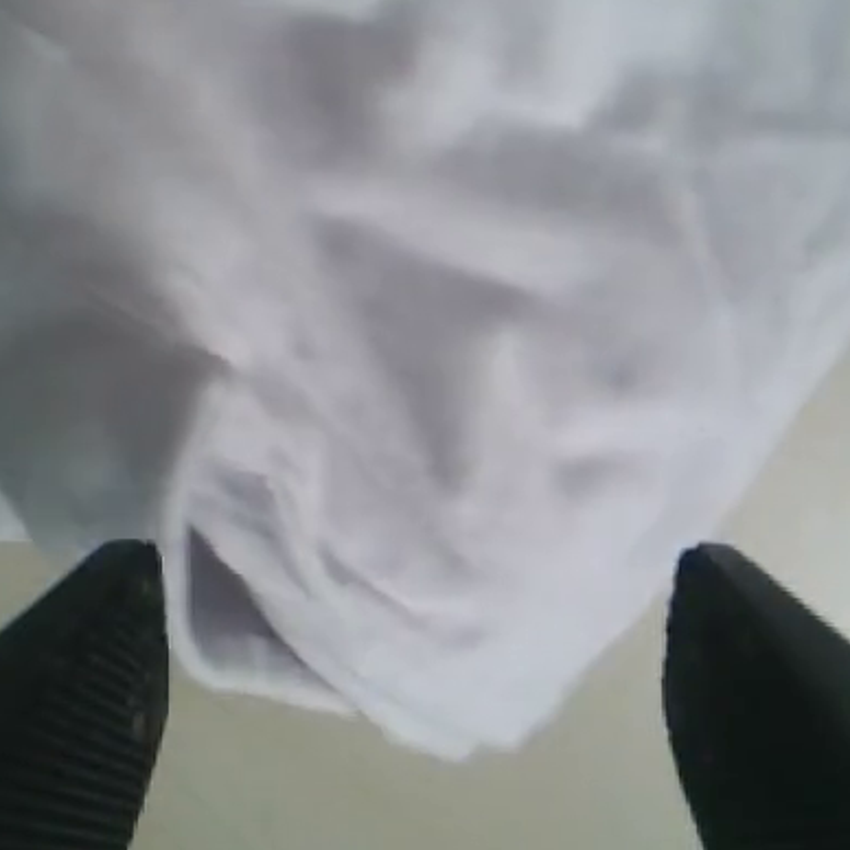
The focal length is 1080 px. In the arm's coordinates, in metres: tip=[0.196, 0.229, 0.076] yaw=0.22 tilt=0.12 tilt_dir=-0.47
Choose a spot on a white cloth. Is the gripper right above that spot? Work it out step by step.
White cloth: at (410, 373)
Where the gripper would land: (366, 312)
Gap right in the picture ≈ 0.008 m
Gap up in the picture ≈ -0.013 m
Picture right, in the arm's axes = (cos(yaw), sin(yaw)) = (cos(0.22), sin(0.22)) = (0.976, 0.218)
Picture up, in the arm's axes = (-sin(yaw), cos(yaw)) = (-0.218, 0.976)
Move = gap right * picture right + gap up * picture up = 0.008 * (0.976, 0.218) + (-0.013) * (-0.218, 0.976) = (0.011, -0.011) m
New position = tip + move = (0.196, 0.229) + (0.011, -0.011) = (0.207, 0.218) m
Length of the move = sqrt(0.011^2 + (-0.011)^2) = 0.016 m
Lined up (within 0.02 m)? 0.016 < 0.02, so yes
